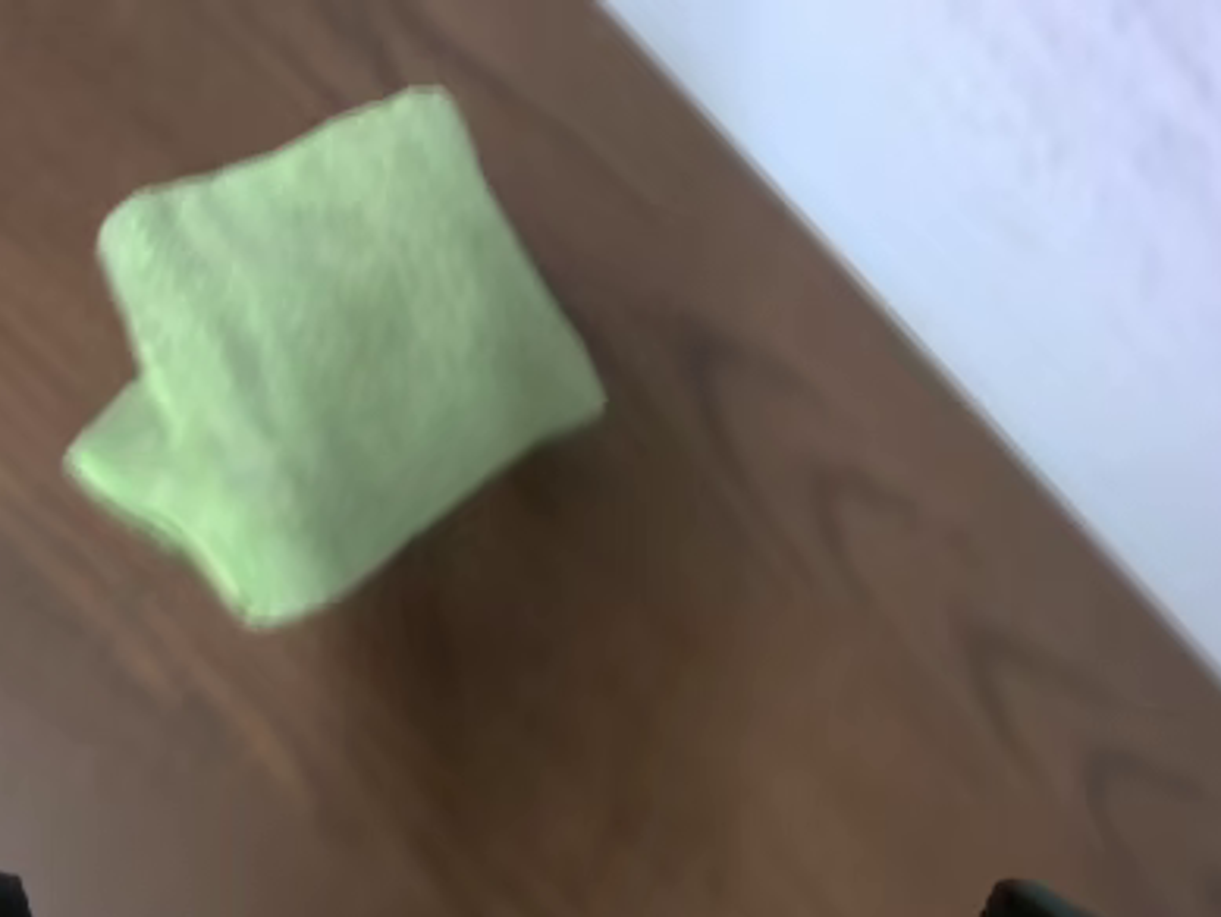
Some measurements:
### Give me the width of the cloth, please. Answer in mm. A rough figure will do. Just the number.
175

